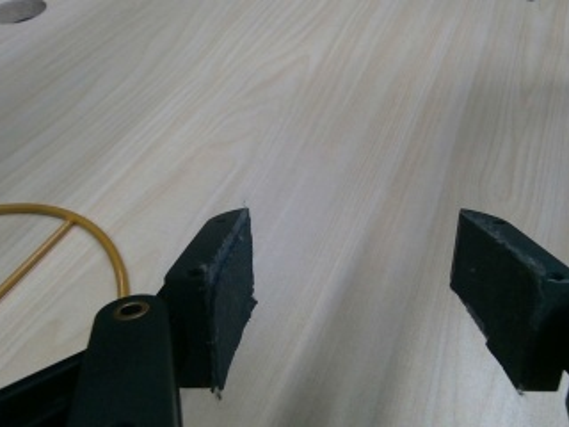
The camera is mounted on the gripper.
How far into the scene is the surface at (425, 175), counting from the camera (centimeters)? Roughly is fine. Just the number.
23
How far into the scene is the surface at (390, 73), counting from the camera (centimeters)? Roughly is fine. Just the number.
30
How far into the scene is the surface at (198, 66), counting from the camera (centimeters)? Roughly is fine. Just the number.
31
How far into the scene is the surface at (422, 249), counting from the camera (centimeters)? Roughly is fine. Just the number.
20
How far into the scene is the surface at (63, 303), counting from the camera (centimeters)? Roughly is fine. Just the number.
20
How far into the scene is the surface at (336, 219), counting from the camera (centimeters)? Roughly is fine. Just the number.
22
